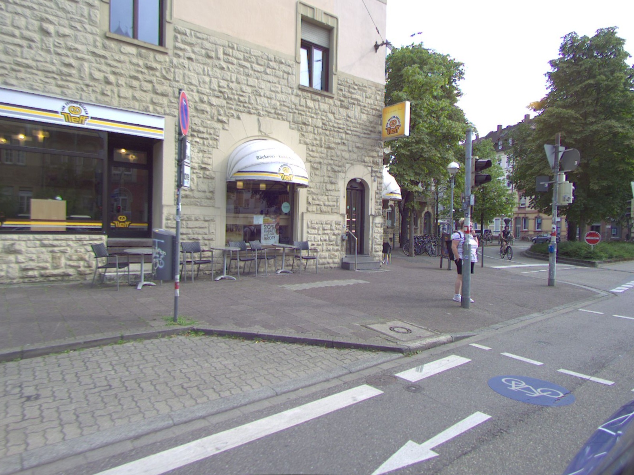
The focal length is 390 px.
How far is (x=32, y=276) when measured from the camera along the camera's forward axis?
24.1 feet

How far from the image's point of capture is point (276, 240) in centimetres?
1124

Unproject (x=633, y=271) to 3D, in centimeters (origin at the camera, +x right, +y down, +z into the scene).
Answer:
(1239, 127, 1622)

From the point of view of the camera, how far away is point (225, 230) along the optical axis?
10.9m

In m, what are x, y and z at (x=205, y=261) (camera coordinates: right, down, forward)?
(-2.49, 0.52, 8.64)

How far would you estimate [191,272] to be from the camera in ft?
30.5

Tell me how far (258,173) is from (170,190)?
2095 mm

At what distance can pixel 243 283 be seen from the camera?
334 inches

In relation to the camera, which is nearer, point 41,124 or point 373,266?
point 41,124

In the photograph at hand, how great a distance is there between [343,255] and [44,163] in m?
9.76

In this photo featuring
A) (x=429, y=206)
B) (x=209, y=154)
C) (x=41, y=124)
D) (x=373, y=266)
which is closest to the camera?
(x=41, y=124)

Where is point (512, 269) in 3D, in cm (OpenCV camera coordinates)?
(747, 119, 1550)

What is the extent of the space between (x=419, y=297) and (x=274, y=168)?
4.38m

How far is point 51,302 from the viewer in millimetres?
6046

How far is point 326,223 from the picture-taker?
466 inches

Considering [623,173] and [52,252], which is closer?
[52,252]

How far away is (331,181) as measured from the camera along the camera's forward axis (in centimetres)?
1190

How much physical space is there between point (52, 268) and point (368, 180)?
9.06 metres

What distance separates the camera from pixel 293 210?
11383 millimetres

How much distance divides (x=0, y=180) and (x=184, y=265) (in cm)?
692

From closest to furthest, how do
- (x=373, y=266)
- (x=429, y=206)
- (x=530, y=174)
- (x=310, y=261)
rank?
(x=310, y=261), (x=373, y=266), (x=530, y=174), (x=429, y=206)

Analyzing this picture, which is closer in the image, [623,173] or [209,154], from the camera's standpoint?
[209,154]

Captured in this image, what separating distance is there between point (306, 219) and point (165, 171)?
4183mm
